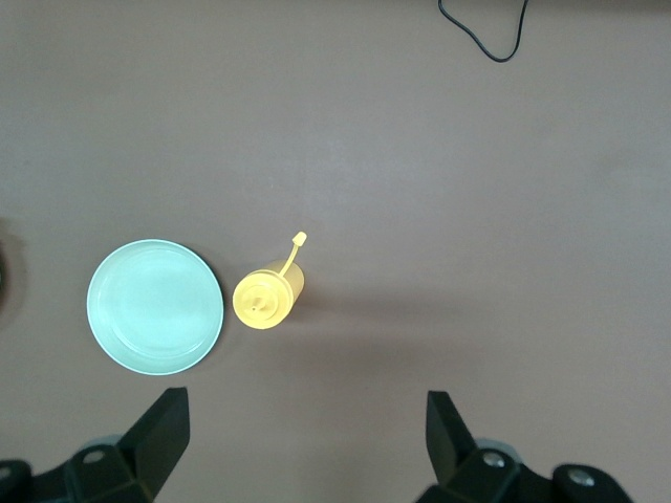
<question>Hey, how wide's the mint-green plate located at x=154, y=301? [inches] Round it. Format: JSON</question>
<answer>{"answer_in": 8}</answer>
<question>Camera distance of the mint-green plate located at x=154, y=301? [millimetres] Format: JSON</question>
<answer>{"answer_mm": 597}</answer>
